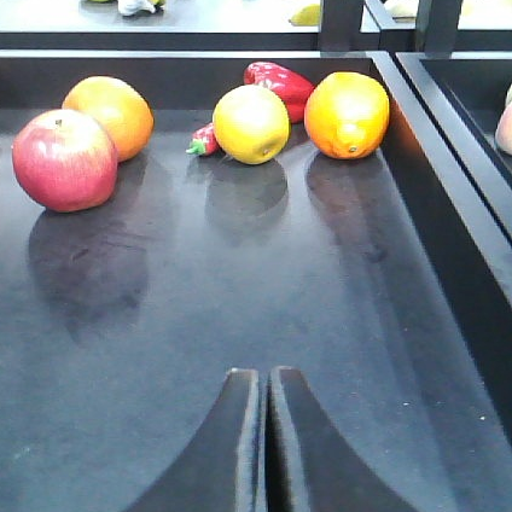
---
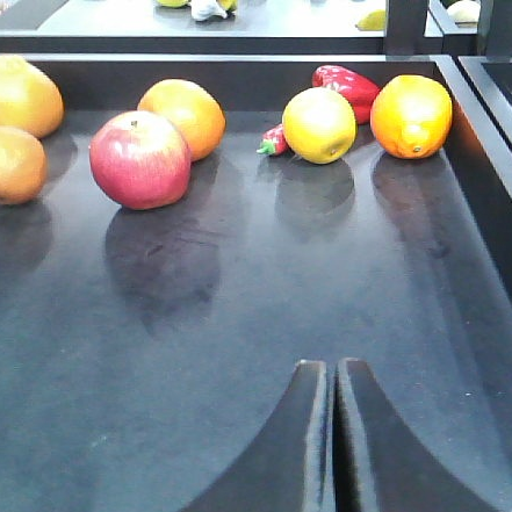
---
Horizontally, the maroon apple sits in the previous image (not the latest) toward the left.
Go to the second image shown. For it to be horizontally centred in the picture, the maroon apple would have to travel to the right.
